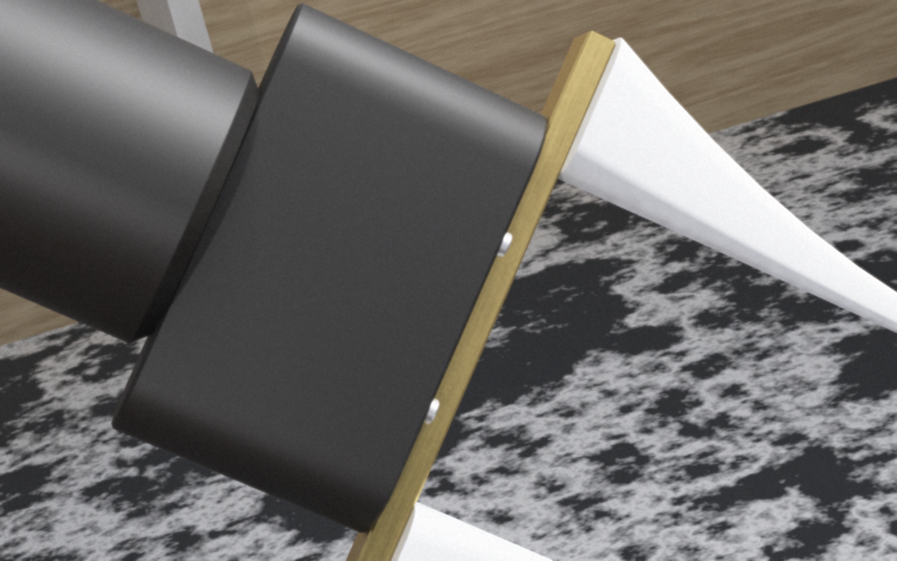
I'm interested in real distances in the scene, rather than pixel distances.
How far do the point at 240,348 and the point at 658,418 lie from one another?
2.183 m

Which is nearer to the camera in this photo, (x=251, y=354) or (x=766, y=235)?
(x=251, y=354)

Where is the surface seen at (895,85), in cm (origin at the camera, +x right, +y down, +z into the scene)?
(84.2, -36.6, 364.8)

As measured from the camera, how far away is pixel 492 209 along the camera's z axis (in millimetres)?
360

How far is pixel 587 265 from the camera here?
311.9 centimetres

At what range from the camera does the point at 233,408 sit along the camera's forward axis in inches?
13.89

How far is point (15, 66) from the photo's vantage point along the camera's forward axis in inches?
13.04

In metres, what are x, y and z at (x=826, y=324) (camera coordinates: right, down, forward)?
(0.520, 0.060, 2.664)

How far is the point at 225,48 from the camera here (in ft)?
11.158

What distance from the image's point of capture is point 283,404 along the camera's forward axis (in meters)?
0.354

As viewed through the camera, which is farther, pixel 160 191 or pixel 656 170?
pixel 656 170

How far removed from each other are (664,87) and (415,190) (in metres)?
3.288

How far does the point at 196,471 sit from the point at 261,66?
966mm

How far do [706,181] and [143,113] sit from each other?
10.9 cm

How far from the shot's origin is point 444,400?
14.40 inches

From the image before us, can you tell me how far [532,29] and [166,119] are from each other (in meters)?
3.214

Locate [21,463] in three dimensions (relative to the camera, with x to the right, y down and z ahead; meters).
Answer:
(-0.637, 0.273, 2.892)

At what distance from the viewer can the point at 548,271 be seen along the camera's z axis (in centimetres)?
313.5

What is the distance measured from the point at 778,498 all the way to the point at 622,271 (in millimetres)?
879

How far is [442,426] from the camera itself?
366 millimetres
